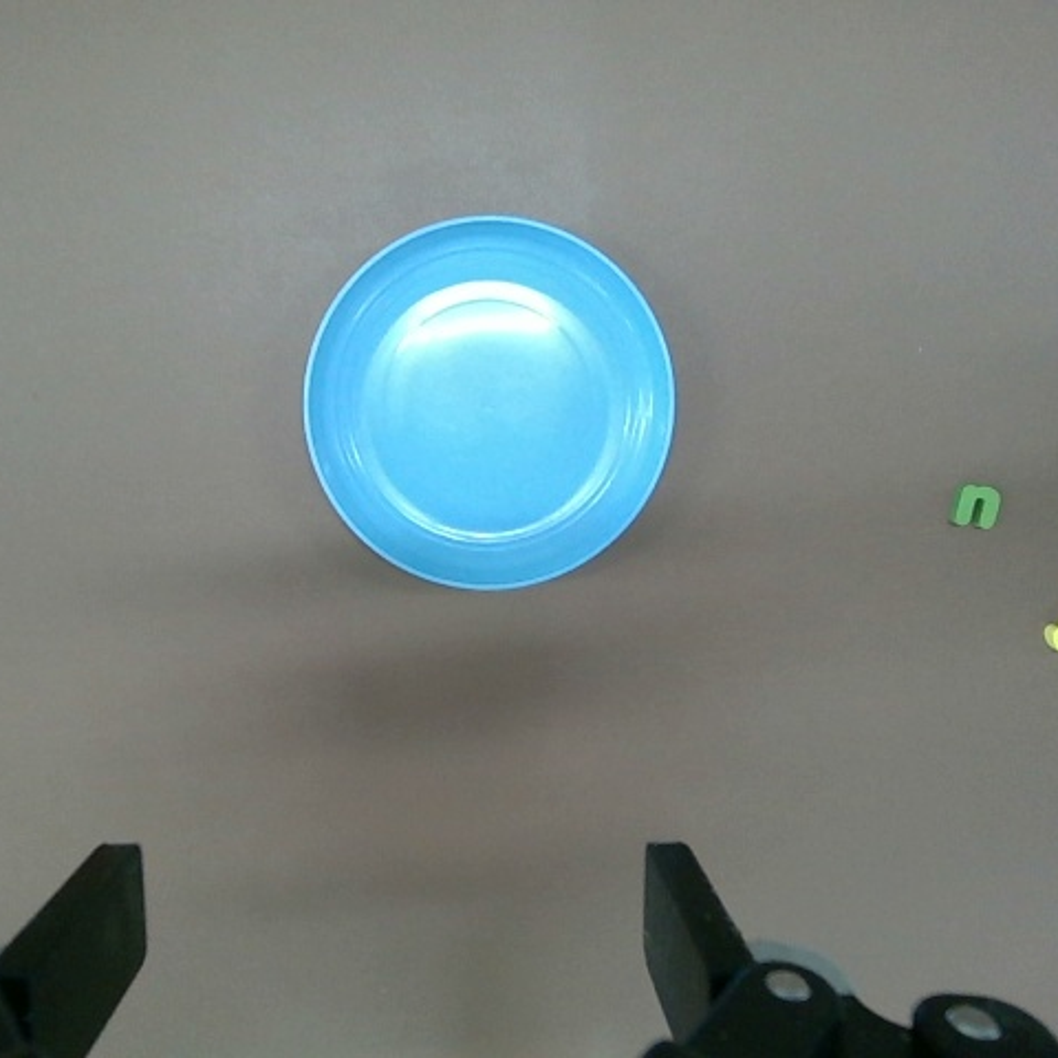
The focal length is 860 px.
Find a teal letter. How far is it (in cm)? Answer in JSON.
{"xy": [979, 501], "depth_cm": 49.0}
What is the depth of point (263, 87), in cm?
44.5
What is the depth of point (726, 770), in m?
0.523
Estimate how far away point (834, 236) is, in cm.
46.2
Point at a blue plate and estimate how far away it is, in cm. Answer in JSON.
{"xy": [490, 373], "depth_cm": 47.1}
